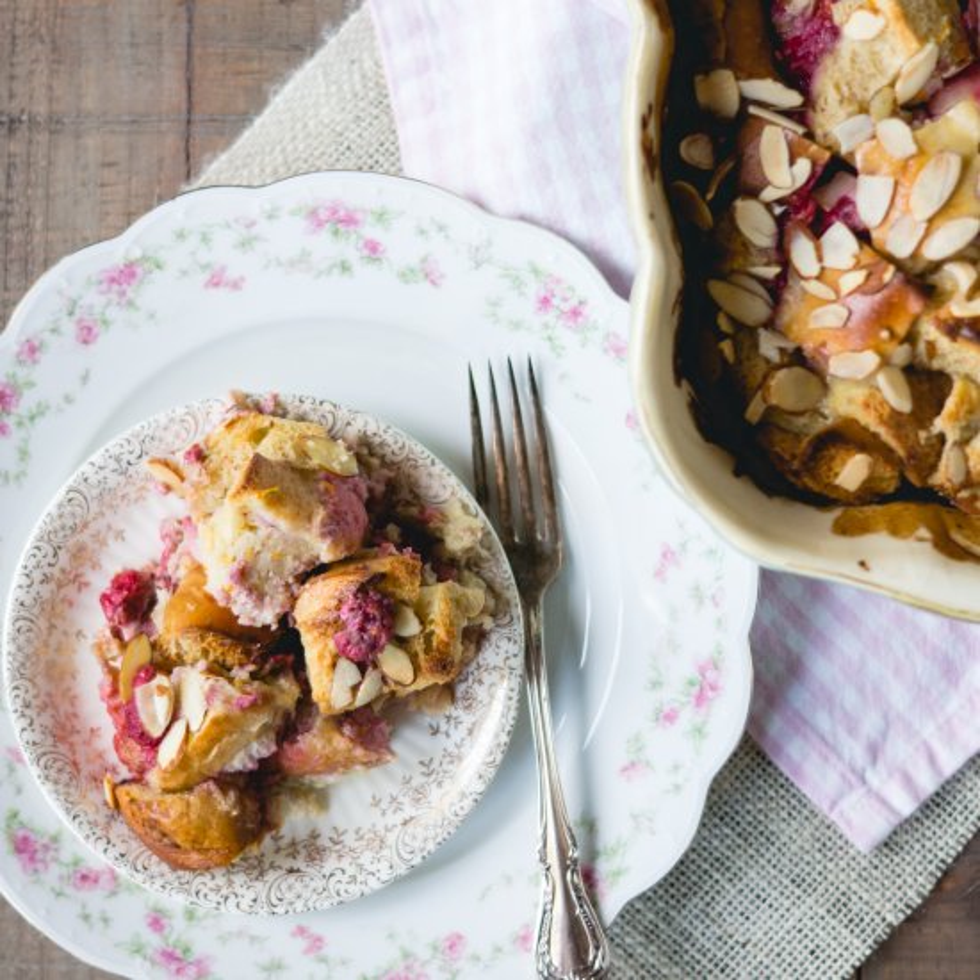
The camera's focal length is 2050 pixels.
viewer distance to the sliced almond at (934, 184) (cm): 50.6
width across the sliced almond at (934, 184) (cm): 1.0
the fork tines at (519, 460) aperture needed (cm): 2.4
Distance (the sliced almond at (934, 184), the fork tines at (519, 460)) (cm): 17.3
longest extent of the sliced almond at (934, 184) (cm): 1.9
